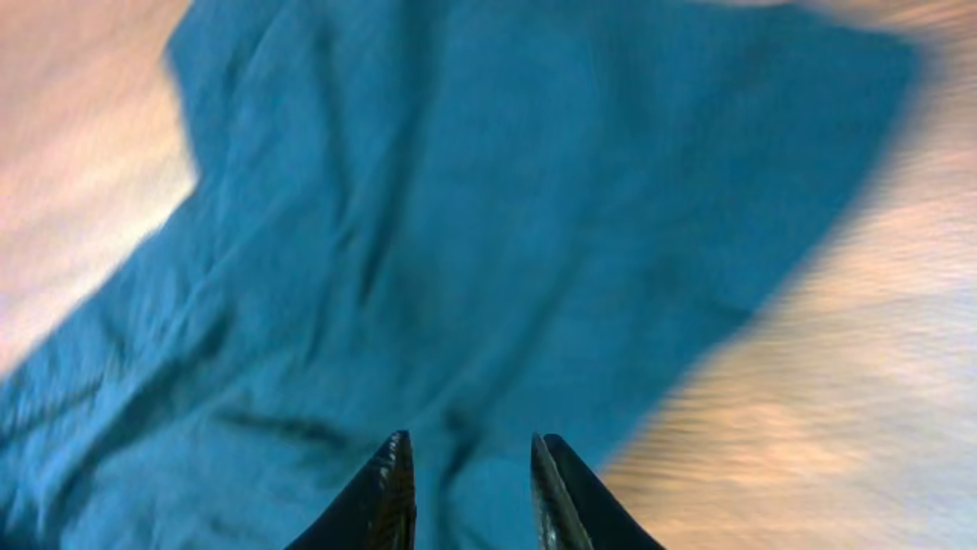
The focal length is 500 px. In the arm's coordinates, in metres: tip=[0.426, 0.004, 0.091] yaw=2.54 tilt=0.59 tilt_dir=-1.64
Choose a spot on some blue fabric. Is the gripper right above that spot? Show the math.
Blue fabric: pixel (524, 185)
Spot straight below the gripper: (568, 383)
Error right in the image: about -0.018 m
Error up in the image: about 0.079 m
Image right, in the arm's axes = (cos(yaw), sin(yaw)) = (cos(2.54), sin(2.54)) = (-0.824, 0.566)
Image up, in the arm's axes = (-sin(yaw), cos(yaw)) = (-0.566, -0.824)
Move = error right * image right + error up * image up = -0.018 * (-0.824, 0.566) + 0.079 * (-0.566, -0.824) = (-0.030, -0.075) m
Target = tip + move = (0.426, 0.004) + (-0.030, -0.075) = (0.396, -0.071) m
Distance to move = sqrt((-0.030)^2 + (-0.075)^2) = 0.081 m
Lined up (within 0.02 m)? 0.081 >= 0.02, so no
